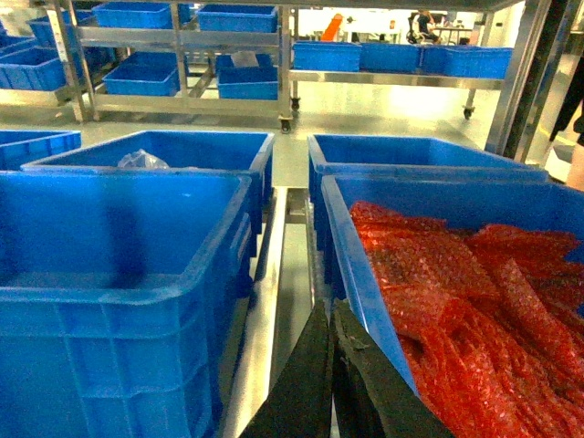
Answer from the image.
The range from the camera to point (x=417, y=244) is 455 mm.
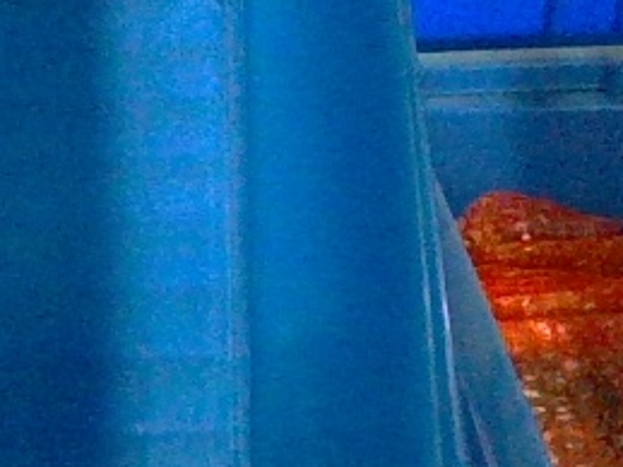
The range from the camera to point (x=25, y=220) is 262 mm.
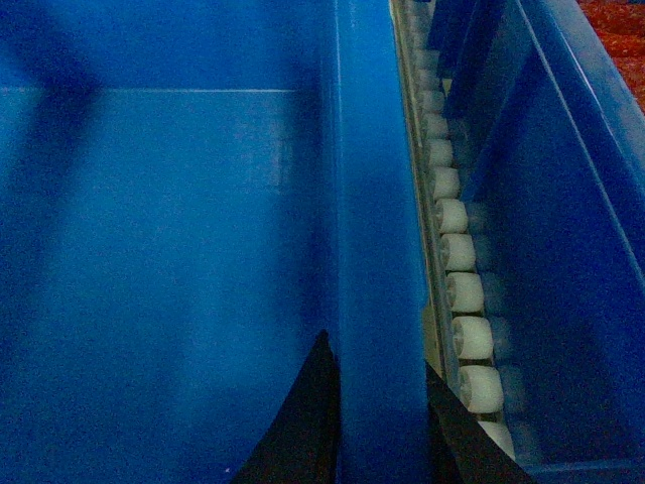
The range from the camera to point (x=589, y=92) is 154 mm.
